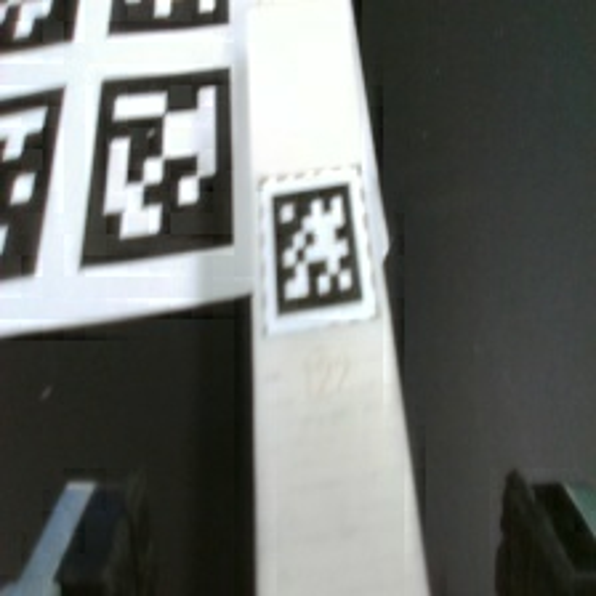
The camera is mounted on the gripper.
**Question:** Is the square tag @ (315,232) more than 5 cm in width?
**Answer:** No

